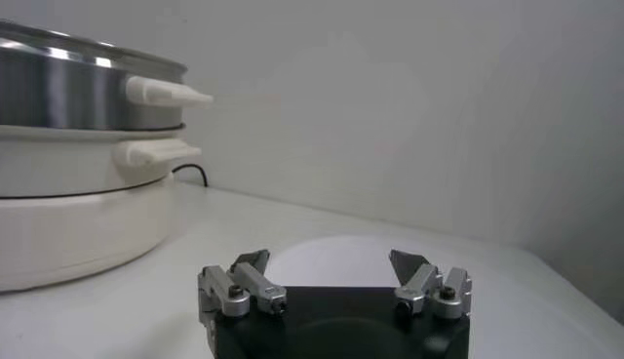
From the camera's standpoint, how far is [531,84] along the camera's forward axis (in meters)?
0.546

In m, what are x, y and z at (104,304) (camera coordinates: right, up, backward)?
(-0.190, -0.111, -0.285)

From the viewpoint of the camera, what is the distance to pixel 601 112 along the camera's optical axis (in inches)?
21.24

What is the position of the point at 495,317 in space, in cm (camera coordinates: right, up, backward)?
(20.2, -15.3, -35.5)

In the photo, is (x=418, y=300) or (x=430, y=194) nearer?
(x=418, y=300)

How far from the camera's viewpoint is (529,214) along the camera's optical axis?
1.939ft

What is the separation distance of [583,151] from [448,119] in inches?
9.33

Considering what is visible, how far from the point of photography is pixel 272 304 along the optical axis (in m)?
0.141

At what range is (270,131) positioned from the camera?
2.086 feet

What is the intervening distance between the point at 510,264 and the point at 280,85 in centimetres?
51.1

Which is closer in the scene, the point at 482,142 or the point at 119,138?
the point at 119,138

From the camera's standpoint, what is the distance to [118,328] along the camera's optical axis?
26.1cm

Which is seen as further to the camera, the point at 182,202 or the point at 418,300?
the point at 182,202

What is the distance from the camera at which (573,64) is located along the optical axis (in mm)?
530

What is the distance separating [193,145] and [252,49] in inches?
9.09

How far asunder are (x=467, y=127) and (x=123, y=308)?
22.65 inches

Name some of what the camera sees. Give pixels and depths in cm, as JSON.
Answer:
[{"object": "plate", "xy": [336, 263], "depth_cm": 40.3}]

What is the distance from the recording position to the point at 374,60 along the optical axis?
57.8 cm
